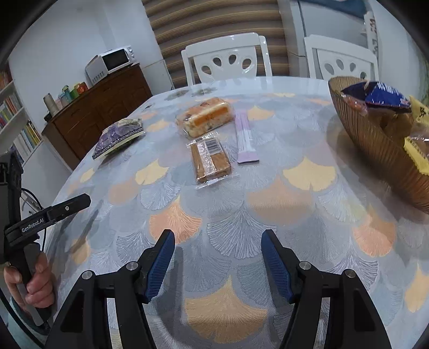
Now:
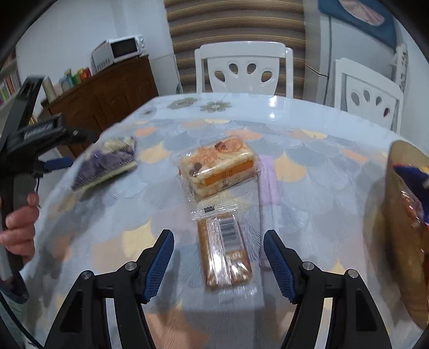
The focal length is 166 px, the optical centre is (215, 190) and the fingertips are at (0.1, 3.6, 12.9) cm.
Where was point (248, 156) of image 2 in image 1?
[224, 105]
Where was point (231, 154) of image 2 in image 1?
[211, 105]
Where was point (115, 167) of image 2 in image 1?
[128, 135]
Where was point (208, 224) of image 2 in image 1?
[198, 148]
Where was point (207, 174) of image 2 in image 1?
[195, 117]
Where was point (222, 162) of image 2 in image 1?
[205, 110]
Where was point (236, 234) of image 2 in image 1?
[217, 145]
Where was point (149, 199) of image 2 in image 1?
[156, 149]
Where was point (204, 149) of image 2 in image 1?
[193, 108]
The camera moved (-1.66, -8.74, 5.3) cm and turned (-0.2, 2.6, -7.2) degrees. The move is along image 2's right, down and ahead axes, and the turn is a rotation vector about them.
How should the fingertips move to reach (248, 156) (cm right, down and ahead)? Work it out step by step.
Match in image 1: (224, 105)
Lens distortion: too large to triangulate
Depth by eye: about 16.4 cm
Right of the camera: about 3.4 cm
Down from the camera: about -3.5 cm
From the fingertips = (right, down, depth) - fingertips = (3.4, -3.5, 16.4) - (0.1, 3.6, 12.9) = (3.3, -7.1, 3.5) cm
Between the fingers? no
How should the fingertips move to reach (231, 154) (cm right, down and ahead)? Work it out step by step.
Match in image 1: (211, 105)
Lens distortion: too large to triangulate
Depth by eye: about 16.6 cm
Right of the camera = (x - centre x) * depth / focal length = (231 - 215) * 16.6 / 166 = 1.6 cm
Down from the camera = (y - centre y) * depth / focal length = (154 - 190) * 16.6 / 166 = -3.6 cm
From the fingertips = (right, down, depth) - fingertips = (1.6, -3.6, 16.6) - (0.1, 3.6, 12.9) = (1.5, -7.2, 3.7) cm
Between the fingers? no
